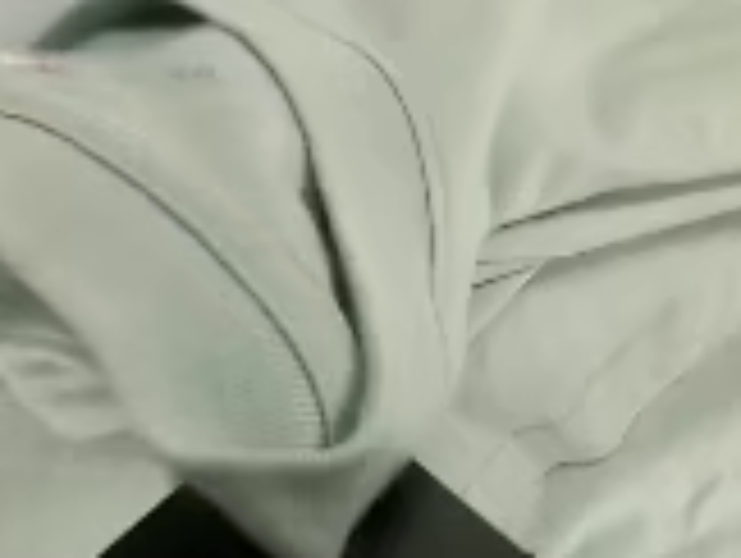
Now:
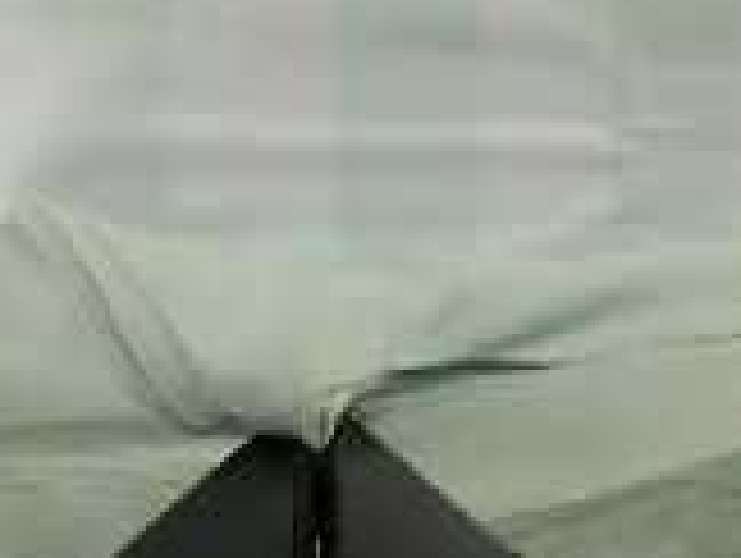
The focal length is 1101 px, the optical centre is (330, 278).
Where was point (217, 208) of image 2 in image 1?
out of view
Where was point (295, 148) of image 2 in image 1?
out of view
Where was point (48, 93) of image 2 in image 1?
out of view
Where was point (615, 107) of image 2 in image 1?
out of view
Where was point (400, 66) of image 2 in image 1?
out of view
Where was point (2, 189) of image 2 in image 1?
out of view
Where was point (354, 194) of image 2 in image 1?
out of view
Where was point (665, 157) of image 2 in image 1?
out of view
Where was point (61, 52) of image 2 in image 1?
out of view
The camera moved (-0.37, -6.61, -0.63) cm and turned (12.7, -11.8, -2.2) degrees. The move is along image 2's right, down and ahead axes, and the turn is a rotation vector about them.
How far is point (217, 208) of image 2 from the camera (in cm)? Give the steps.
In image 1: out of view, so can't triangulate
Depth by eye ~ 26.1 cm
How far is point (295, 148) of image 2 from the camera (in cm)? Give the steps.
In image 1: out of view, so can't triangulate
Depth by eye ~ 26.6 cm
